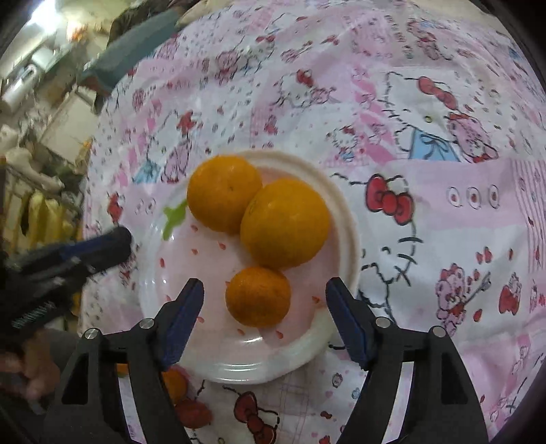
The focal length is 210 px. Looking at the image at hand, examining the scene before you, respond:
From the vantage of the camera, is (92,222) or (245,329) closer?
(245,329)

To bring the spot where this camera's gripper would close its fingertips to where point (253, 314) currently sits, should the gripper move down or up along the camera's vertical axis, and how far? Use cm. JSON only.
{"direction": "down", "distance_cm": 2.1}

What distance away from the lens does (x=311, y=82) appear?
7.80 inches

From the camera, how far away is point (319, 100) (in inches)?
7.68

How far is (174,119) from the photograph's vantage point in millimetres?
273

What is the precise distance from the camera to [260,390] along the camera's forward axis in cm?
12.7

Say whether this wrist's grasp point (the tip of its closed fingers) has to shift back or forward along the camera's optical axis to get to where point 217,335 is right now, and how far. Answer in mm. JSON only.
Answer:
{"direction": "forward", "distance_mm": 26}

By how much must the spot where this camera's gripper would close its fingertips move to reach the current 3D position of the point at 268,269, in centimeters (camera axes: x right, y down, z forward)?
(0.1, -0.9, 0.6)

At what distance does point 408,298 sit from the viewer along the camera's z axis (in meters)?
0.109

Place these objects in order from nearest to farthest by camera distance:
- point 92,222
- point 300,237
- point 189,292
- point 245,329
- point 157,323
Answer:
point 157,323
point 189,292
point 300,237
point 245,329
point 92,222

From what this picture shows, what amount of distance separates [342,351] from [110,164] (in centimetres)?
42.3

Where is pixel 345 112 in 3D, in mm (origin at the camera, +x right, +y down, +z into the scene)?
(82, -116, 178)

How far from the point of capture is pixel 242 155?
0.188 metres

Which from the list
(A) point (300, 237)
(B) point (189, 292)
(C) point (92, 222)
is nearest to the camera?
(B) point (189, 292)

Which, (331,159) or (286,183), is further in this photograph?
(331,159)

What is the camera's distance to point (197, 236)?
203 millimetres

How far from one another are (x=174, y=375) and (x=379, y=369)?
0.597ft

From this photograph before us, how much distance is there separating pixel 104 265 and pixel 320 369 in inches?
6.62

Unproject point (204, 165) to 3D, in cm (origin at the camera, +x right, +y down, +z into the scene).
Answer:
(-4.8, -5.1, 16.2)

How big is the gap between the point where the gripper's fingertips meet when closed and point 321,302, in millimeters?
40

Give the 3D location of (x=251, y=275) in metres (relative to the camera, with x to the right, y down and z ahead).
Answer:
(-0.008, 0.030, 0.131)

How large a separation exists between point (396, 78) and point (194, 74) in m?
0.303

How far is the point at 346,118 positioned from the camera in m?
0.175

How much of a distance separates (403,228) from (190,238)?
189 millimetres

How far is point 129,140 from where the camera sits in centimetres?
28.5

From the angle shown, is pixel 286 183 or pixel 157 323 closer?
pixel 157 323

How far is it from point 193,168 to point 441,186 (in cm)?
24.3
